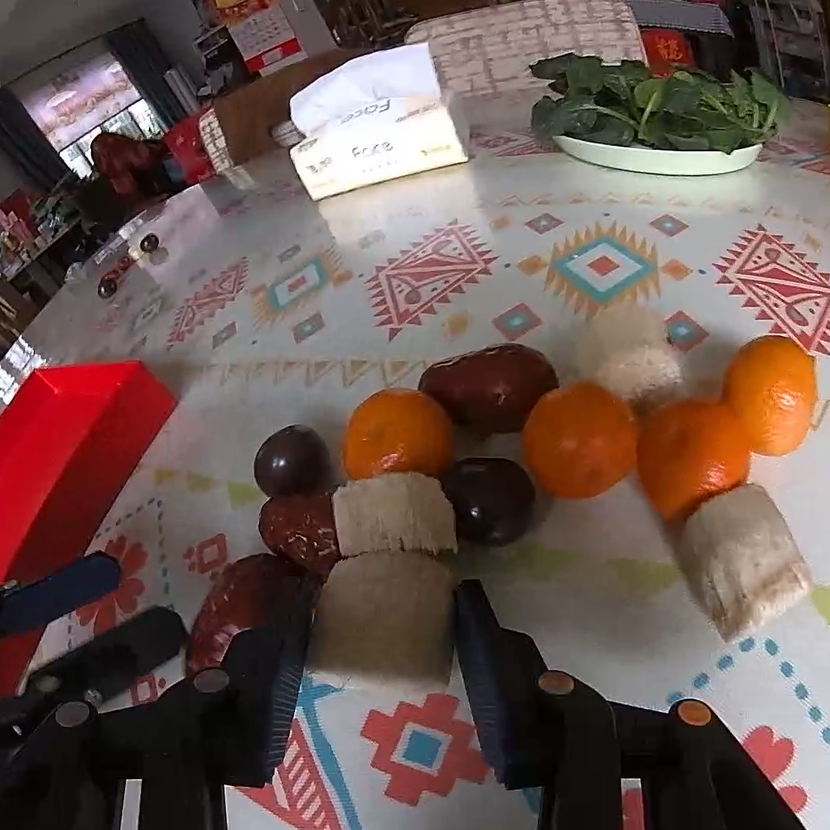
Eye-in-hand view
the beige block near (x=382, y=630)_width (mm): 32
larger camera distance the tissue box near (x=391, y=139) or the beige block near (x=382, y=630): tissue box
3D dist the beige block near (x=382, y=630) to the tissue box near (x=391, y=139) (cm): 35
